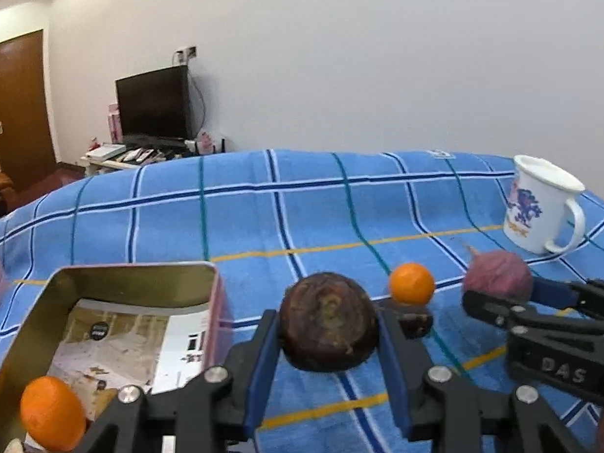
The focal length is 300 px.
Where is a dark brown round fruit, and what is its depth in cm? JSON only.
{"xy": [327, 334], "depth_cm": 10.3}
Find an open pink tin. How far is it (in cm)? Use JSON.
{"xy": [212, 300], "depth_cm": 15.8}
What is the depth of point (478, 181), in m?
0.366
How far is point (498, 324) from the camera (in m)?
0.144
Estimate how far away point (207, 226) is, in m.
0.281
